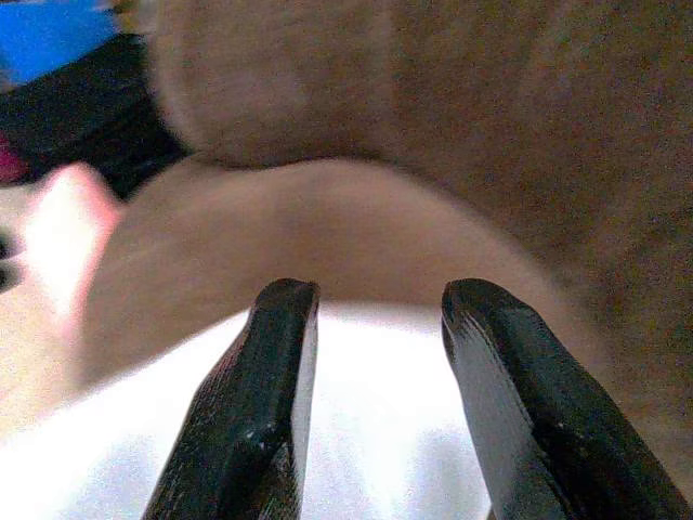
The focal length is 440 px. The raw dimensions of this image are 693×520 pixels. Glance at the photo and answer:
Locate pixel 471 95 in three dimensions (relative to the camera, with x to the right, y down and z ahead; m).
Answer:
(0.140, -0.176, 0.476)

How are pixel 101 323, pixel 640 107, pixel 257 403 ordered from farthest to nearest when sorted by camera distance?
pixel 101 323 > pixel 640 107 > pixel 257 403

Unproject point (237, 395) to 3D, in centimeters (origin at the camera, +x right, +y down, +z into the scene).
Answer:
(-1.5, 2.0, 6.2)

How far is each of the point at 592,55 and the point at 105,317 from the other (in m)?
0.58

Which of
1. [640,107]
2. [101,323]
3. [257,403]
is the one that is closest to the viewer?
[257,403]

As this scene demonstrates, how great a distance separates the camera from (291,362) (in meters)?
0.07

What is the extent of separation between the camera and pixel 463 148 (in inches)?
20.02

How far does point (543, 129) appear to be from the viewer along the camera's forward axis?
1.426 ft

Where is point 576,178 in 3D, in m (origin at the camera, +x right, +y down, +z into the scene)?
(0.227, -0.076, 0.421)

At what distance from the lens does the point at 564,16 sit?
40.0 centimetres

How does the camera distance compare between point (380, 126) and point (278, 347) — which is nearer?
point (278, 347)

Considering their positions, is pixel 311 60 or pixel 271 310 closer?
pixel 271 310

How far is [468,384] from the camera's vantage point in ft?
0.28

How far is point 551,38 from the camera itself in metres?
0.41

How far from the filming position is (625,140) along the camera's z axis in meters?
0.38

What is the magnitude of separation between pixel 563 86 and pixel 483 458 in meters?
0.43

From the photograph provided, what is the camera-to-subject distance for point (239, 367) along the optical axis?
2.58 inches

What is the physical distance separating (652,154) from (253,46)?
0.44m

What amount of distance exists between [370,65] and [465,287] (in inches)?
19.80

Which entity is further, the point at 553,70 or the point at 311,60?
the point at 311,60

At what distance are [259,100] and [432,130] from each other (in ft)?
0.75

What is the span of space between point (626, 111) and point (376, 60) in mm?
279

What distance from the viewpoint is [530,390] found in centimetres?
6.3
